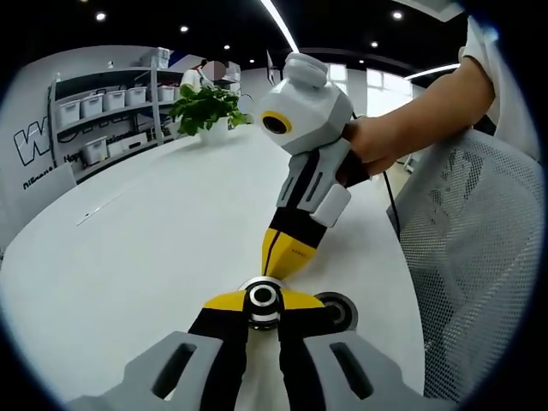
dist the wheel seen at (262, 300) to point (193, 180): 340 mm
dist point (339, 60) to point (235, 89): 3297 mm
dist point (330, 167) to point (201, 264): 152 mm
dist point (236, 88) to point (219, 104): 4354 mm
the wheel seen at (262, 300) depth estimate: 124 mm
point (339, 60) range from camera: 3780 mm
